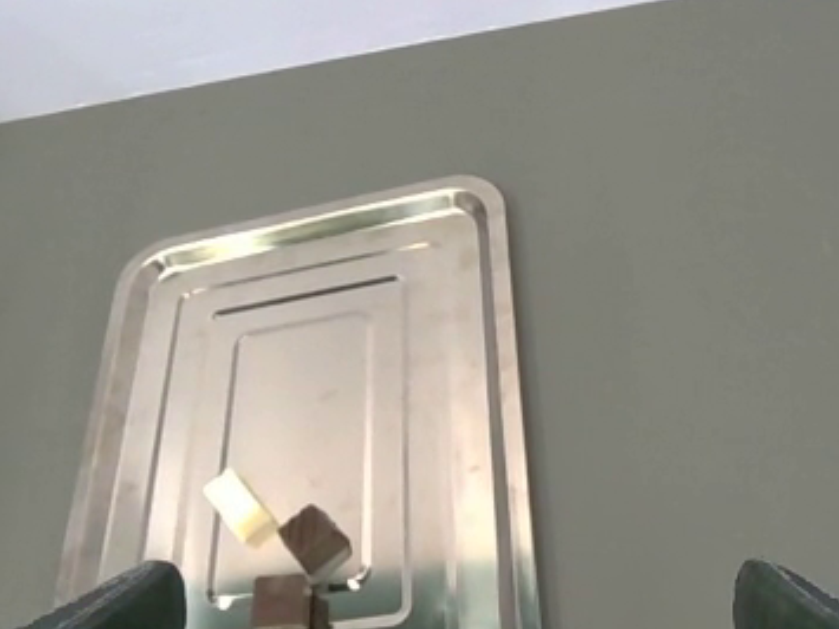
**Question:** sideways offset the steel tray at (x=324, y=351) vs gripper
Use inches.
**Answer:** Estimate: 3.4 inches left.

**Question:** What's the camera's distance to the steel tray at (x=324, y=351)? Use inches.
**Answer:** Looks like 21.4 inches.

